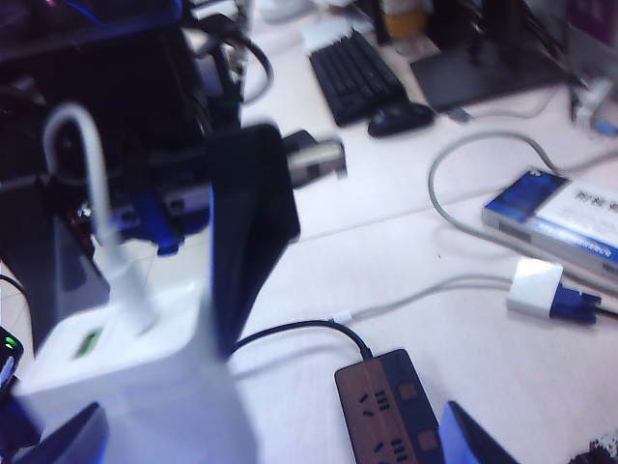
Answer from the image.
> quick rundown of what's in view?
A tilted, blurry view of a light desktop with a keyboard, mouse, power strip, cables, a blue and white box, and a white object close to the camera.
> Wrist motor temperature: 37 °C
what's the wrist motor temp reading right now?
The wrist motor temperature reads 37 °C.
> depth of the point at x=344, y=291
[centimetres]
51.9 cm
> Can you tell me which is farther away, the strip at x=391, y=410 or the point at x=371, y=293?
The point at x=371, y=293
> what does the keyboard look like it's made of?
Black plastic
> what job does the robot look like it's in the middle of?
Handling a white plug-like object
